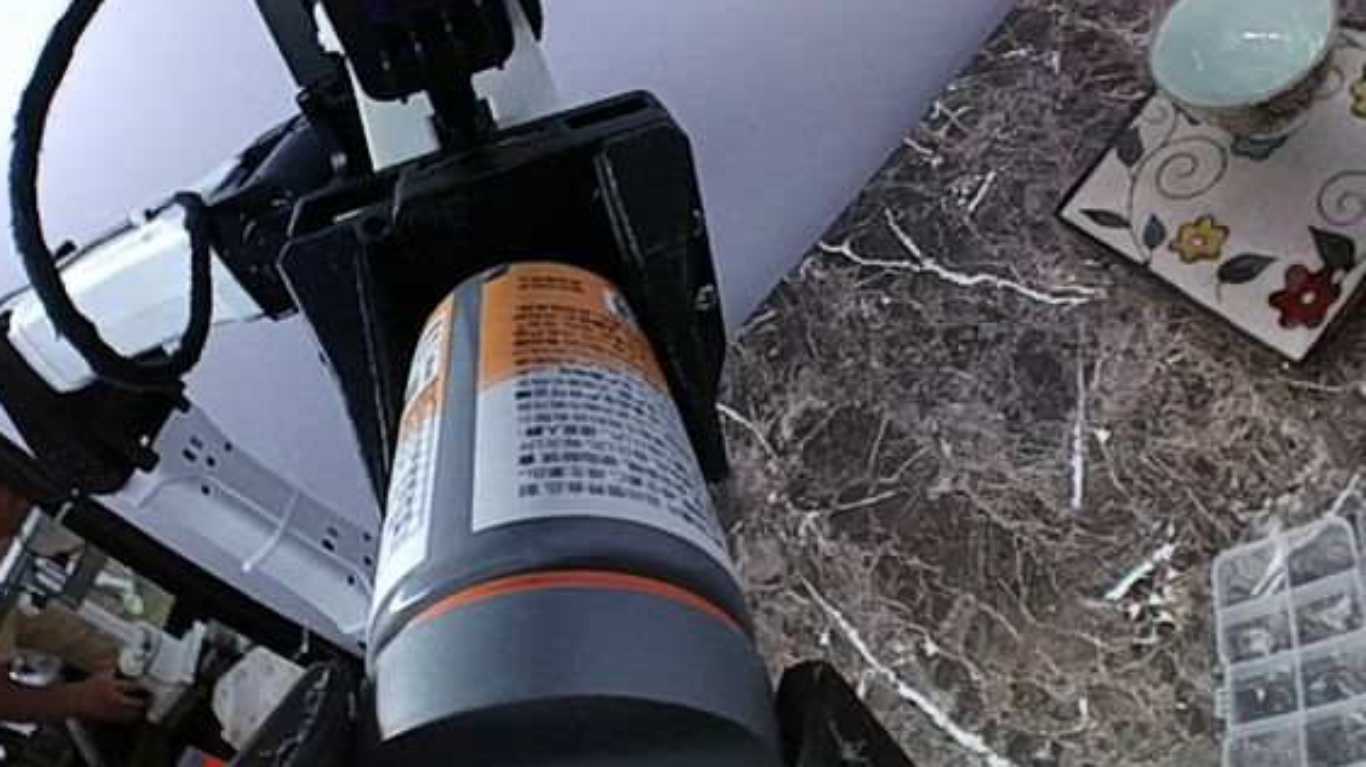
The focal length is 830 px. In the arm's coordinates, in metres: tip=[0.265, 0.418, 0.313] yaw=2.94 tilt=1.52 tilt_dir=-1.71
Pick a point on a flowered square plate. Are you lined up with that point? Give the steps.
Flowered square plate: at (1250, 224)
Going straight down, the gripper lands: below the picture
Offset right in the picture ≈ 0.207 m
Offset up in the picture ≈ 0.251 m
Picture right, in the arm's axes = (cos(yaw), sin(yaw)) = (cos(2.94), sin(2.94)) = (-0.980, 0.200)
Picture up, in the arm's axes = (-sin(yaw), cos(yaw)) = (-0.200, -0.980)
Move = offset right · picture right + offset up · picture up = 0.207 · (-0.980, 0.200) + 0.251 · (-0.200, -0.980) = (-0.253, -0.205) m
New position = tip + move = (0.265, 0.418) + (-0.253, -0.205) = (0.012, 0.213) m
Distance to move = √((-0.253)² + (-0.205)²) = 0.326 m
Lined up (within 0.02 m)? 0.326 ≥ 0.02, so no
